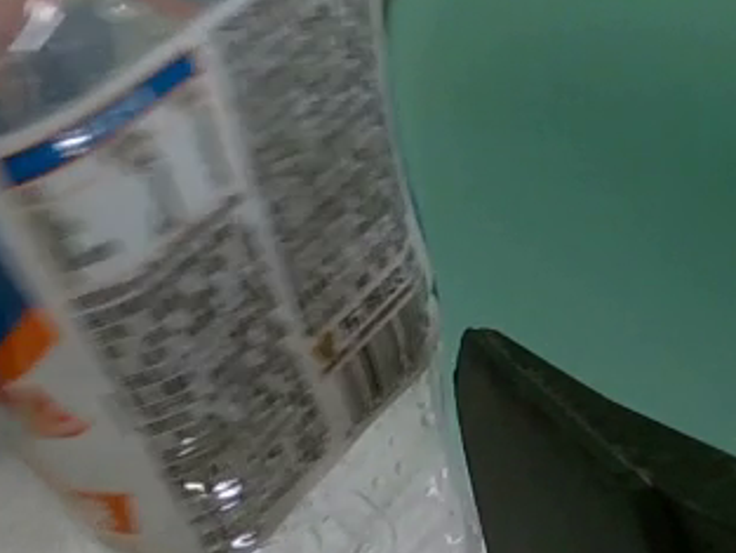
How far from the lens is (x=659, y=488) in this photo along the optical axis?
0.285ft

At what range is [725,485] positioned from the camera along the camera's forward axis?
0.089 meters

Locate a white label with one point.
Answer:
(203, 281)

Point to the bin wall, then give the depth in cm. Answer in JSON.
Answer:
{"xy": [720, 95], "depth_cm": 14.7}

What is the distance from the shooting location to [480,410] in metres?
0.137

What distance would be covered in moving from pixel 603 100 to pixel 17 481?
12.3 cm

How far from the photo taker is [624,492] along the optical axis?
0.291 feet

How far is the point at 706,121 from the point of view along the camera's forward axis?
149 mm

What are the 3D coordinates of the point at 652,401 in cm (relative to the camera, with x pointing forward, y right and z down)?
(17.2, 4.9, 2.2)

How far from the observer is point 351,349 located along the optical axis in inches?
4.75

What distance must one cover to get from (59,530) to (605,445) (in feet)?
0.395

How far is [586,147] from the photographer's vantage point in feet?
0.537

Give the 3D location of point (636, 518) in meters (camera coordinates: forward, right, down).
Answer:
(0.087, 0.023, 0.021)

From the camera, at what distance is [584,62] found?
0.161m
